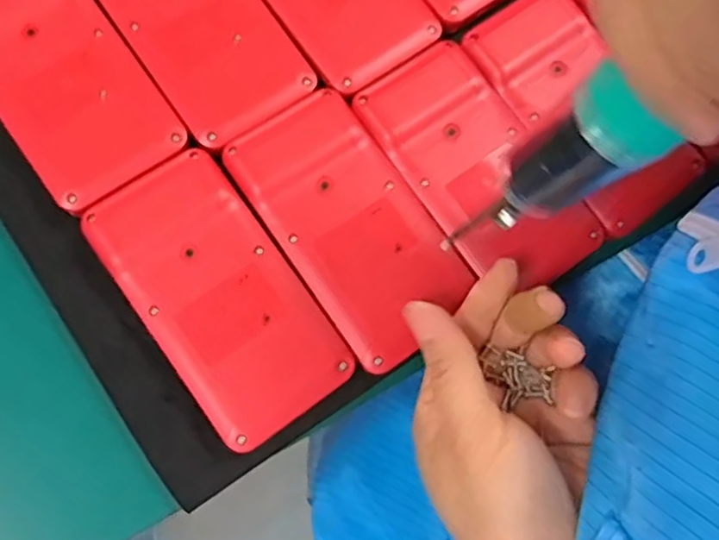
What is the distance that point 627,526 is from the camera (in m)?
0.198

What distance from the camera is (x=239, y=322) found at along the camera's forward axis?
26.9 cm

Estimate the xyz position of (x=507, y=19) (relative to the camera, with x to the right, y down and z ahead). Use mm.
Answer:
(70, -119, 311)

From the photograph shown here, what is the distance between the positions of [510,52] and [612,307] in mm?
137

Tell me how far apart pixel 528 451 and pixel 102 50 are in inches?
9.60

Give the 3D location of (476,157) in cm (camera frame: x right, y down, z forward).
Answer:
(5.3, -5.1, 29.5)

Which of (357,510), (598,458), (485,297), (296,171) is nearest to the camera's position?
(598,458)

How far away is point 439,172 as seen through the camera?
0.293 meters

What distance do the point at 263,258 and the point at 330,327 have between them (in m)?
0.041

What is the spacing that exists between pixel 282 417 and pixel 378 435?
0.113 meters

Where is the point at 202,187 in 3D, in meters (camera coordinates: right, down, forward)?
(-0.067, -0.035, 0.280)

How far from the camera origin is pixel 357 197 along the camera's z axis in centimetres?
28.7

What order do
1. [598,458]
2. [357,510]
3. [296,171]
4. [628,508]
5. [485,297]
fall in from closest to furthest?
[628,508]
[598,458]
[485,297]
[296,171]
[357,510]

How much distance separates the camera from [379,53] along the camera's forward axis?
303 millimetres

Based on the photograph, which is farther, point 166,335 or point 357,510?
point 357,510

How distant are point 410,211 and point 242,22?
0.117 meters

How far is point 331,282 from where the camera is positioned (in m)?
0.278

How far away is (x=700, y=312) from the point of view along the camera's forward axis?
0.215m

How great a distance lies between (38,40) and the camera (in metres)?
0.287

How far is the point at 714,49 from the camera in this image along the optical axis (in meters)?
0.127

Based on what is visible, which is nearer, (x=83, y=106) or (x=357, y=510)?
(x=83, y=106)

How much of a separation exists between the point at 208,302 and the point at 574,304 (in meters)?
0.185

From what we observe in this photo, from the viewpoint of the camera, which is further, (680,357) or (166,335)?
(166,335)
